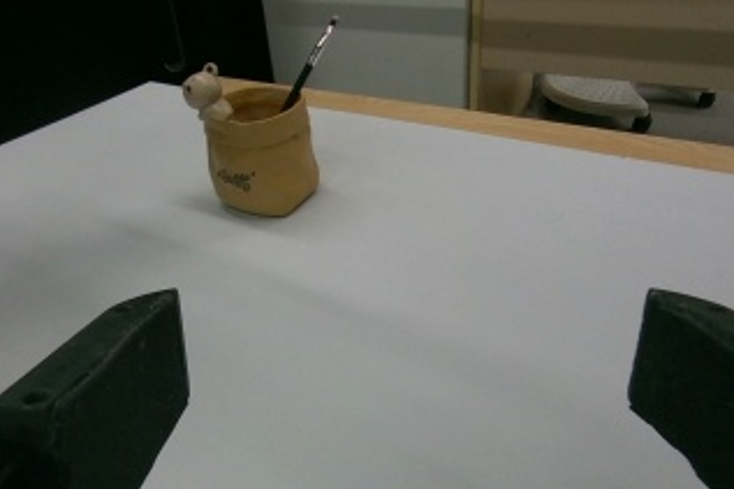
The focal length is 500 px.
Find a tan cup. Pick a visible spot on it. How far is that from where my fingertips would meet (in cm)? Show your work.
Where the fingertips would meet: at (402, 306), depth ≈ 11.2 cm
Tan cup: at (260, 142), depth ≈ 34.6 cm
Ahead = object depth − fingertip depth = 34.6 − 11.2 = 23.4 cm
Right of the fingertips ≈ -7.9 cm
Down from the fingertips ≈ -9.9 cm
Distance = √(ahead² + right² + down²) = √(23.4² + (-7.9)² + (-9.9)²) = 26.6 cm
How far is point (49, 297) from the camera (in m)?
0.33
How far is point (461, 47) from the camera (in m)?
1.46
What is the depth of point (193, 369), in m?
0.27
